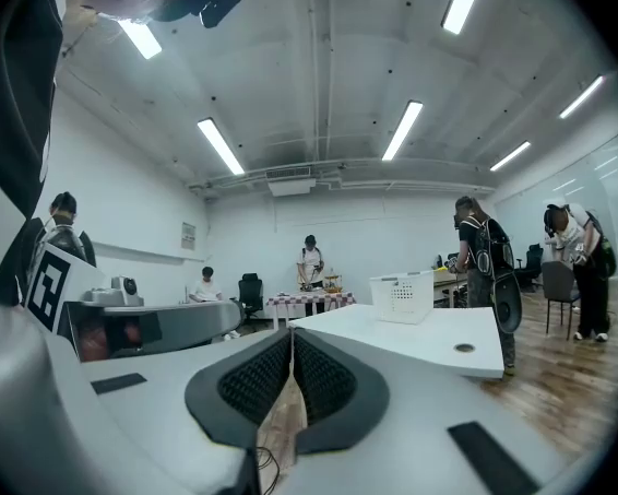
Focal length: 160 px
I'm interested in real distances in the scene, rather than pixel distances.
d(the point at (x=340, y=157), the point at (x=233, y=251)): 3.28 m
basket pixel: (x=402, y=296)
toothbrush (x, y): not in this picture
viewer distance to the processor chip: no processor chip in view
